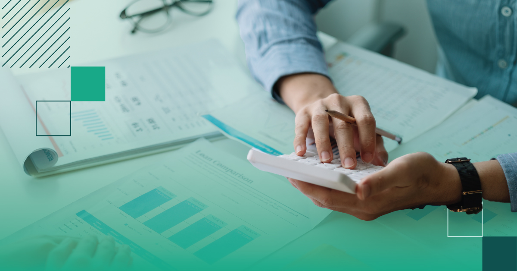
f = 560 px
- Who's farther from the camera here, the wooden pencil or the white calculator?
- the wooden pencil
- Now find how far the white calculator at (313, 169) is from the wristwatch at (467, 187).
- 8.3 inches
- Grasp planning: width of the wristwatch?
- 1.7 inches
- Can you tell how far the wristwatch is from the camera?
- 23.9 inches
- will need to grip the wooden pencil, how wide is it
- 0.3 inches
